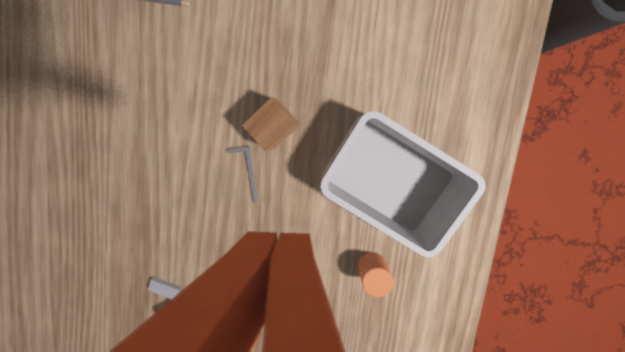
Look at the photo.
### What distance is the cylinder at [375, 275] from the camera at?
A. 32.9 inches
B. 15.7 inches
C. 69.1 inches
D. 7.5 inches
B

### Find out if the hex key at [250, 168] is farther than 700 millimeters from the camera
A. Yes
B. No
B

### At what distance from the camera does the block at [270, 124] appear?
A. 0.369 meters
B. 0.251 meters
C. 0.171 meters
A

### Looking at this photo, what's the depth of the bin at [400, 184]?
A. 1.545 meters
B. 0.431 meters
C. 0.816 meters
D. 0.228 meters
B

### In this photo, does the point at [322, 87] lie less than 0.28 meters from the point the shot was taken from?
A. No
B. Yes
A

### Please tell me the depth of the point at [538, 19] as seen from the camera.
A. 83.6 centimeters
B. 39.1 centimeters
B

